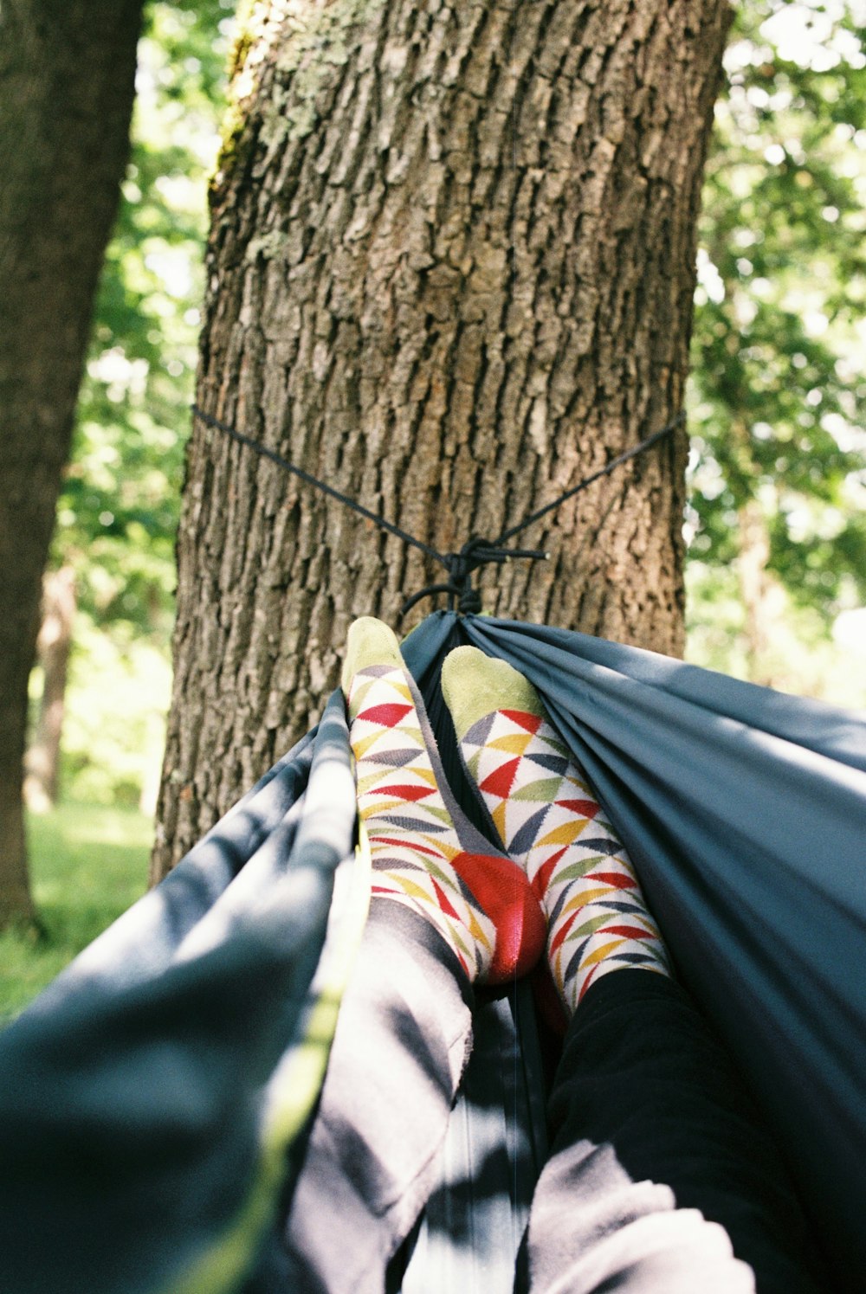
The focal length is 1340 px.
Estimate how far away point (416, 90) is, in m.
1.123
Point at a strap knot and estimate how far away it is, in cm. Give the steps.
Location: (465, 571)
Edges: (400, 614), (539, 549)
Size in pixels = sqrt((539 - 400)^2 + (614 - 549)^2) = 153 px
Actual size ≈ 12.4 cm
Distance from the camera = focal length * actual size / size in pixels = 1340 * 12.4 / 153 = 108.6 cm
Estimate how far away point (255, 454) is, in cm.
116.5
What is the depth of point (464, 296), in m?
1.122
